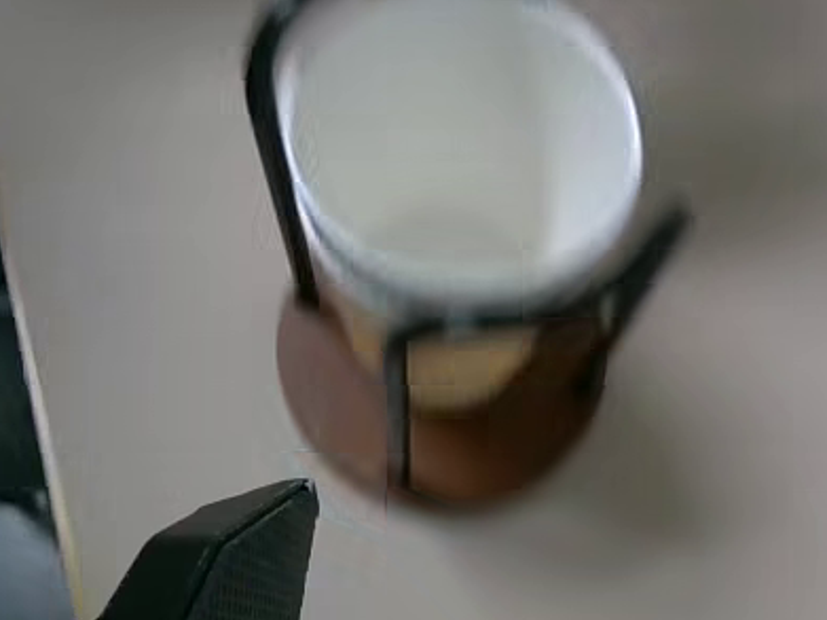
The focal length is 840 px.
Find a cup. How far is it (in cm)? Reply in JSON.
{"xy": [460, 117], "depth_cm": 20.2}
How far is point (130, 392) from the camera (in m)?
0.257
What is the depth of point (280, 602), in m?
0.090
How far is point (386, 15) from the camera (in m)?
0.173
